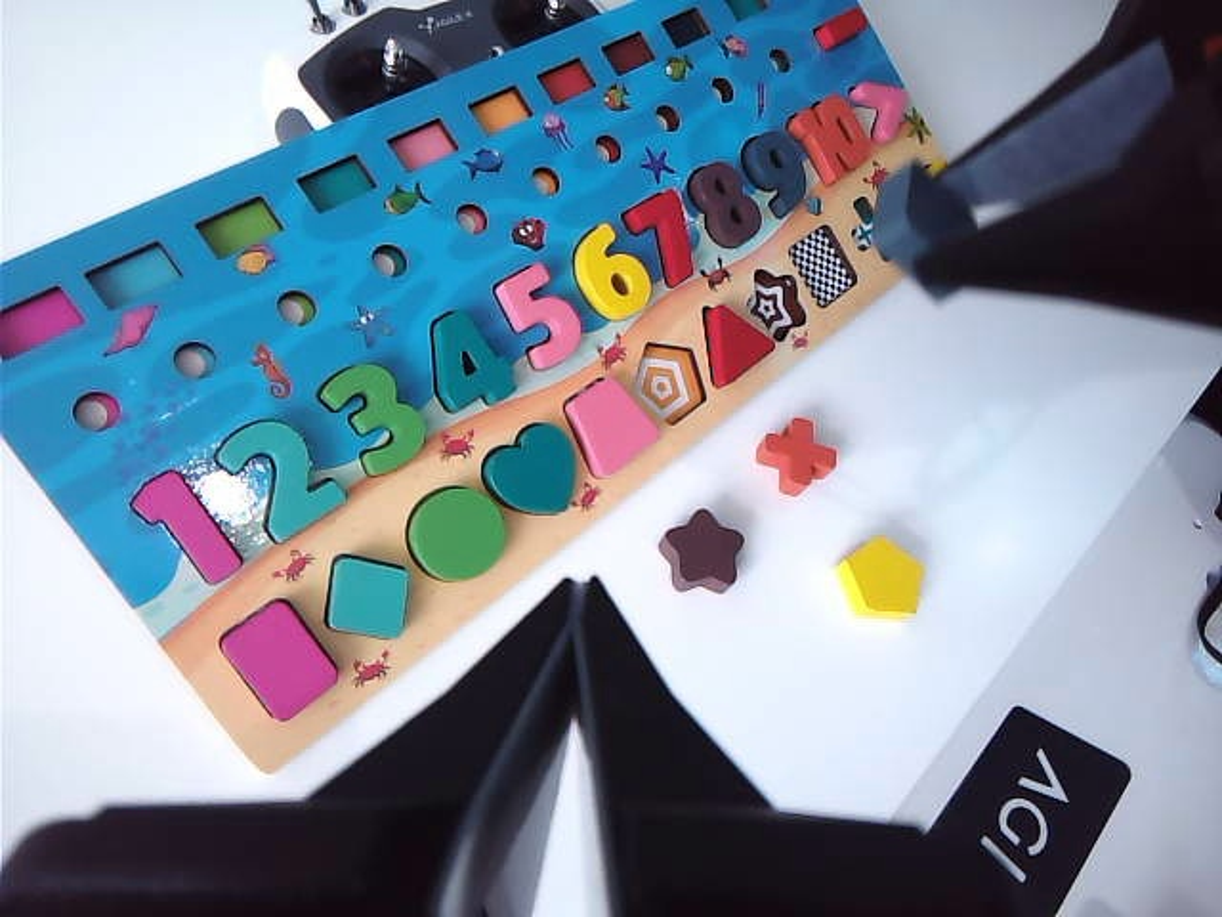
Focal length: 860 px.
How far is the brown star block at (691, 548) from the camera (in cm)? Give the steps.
Real span ≈ 3.2 cm
Edges: (659, 547), (737, 551)
Span in the image = √((737 - 659)² + (551 - 547)²) = 78 px
Distance from the camera = focal length · real span / span in the image = 860 · 3.2 / 78 = 35.3 cm
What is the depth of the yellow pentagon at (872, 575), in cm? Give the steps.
Real span ≈ 3.6 cm
Edges: (838, 573), (920, 580)
Span in the image = √((920 - 838)² + (580 - 573)²) = 82 px
Distance from the camera = focal length · real span / span in the image = 860 · 3.6 / 82 = 37.8 cm
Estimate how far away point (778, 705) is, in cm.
35.0
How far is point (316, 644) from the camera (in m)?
0.288
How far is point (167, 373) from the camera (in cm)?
28.2
